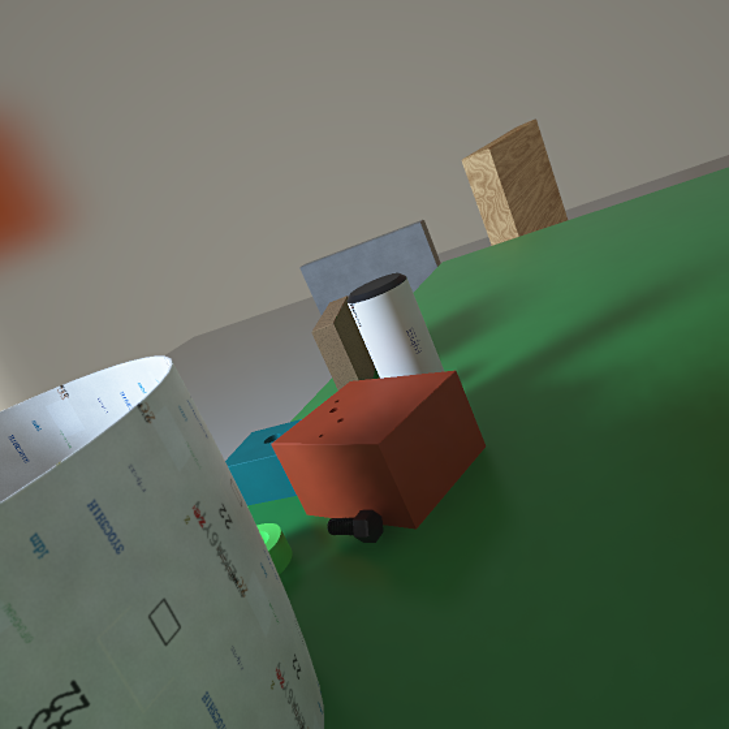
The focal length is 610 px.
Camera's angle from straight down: 74°
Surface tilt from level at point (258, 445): 1°
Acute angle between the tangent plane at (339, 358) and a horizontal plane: 90°
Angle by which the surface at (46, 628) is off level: 89°
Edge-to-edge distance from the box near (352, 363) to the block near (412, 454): 122 millimetres
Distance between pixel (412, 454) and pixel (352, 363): 258 millimetres
